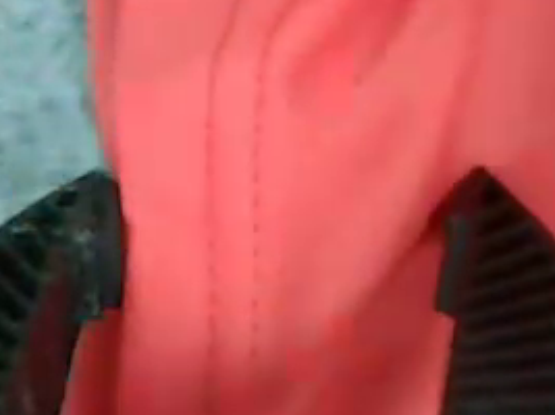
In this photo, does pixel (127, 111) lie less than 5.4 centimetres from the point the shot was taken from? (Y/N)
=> N.
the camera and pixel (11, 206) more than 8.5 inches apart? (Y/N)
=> N.
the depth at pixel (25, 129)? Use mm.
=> Approx. 111 millimetres.
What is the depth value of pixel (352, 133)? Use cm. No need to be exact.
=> Approx. 11 centimetres.
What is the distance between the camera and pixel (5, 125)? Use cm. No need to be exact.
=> Approx. 11 centimetres.
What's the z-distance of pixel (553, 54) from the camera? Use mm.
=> Approx. 112 millimetres.
